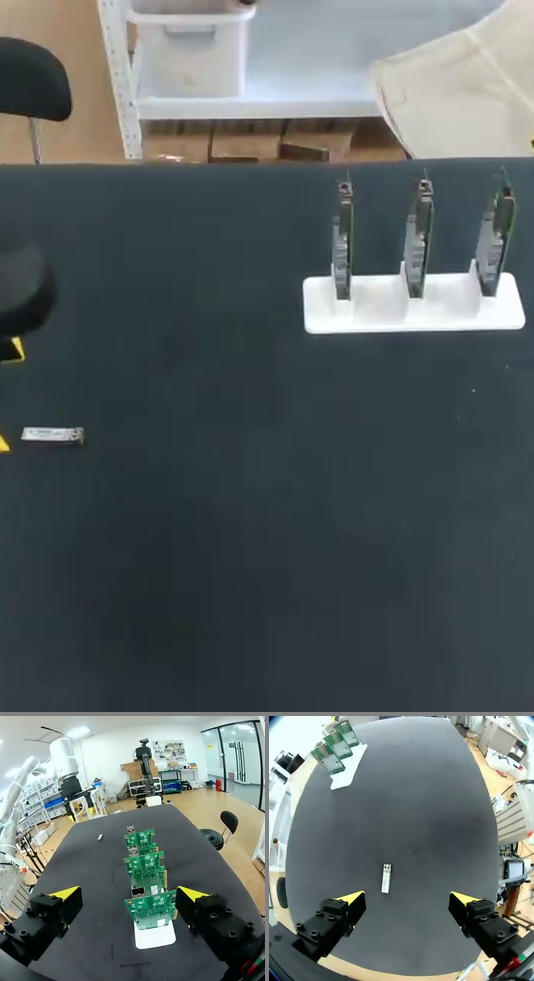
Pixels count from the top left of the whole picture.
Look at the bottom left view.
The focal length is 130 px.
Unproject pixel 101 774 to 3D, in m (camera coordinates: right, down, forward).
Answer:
(-0.964, -2.272, 3.449)

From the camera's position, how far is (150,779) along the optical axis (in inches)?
87.71

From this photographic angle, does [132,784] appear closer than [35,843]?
No

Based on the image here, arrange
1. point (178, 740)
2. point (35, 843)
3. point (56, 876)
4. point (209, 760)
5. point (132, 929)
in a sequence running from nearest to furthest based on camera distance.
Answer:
point (132, 929) → point (56, 876) → point (35, 843) → point (178, 740) → point (209, 760)

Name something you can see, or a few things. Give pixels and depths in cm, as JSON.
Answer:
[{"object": "boards", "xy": [143, 864], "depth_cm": 21.5}, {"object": "module", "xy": [100, 838], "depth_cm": 57.9}]

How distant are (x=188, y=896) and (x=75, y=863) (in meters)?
0.47

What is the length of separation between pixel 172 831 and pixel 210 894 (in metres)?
0.32

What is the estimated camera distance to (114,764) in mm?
3304

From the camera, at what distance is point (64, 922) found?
0.07m

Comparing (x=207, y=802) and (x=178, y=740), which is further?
(x=178, y=740)

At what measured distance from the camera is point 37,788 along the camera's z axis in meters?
3.25

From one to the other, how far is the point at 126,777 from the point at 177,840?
3764 mm

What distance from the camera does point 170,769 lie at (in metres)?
3.47

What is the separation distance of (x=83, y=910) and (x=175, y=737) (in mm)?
4711

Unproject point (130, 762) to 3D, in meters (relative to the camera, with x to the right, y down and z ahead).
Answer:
(-0.070, -2.579, 3.295)

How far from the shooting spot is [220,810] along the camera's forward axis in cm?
212.8

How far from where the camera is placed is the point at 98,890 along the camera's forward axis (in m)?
0.35

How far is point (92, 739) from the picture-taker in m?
2.76
